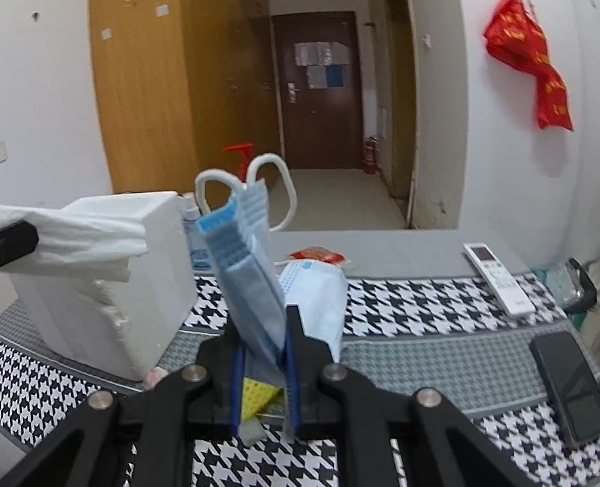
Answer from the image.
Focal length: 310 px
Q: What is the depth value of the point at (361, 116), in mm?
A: 3536 mm
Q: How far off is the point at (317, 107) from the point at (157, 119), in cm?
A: 260.5 cm
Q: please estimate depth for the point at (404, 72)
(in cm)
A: 228.1 cm
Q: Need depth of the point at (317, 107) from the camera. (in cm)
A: 353.3 cm
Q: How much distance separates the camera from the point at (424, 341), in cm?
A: 33.0 cm
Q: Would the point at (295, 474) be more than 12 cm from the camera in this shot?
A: yes
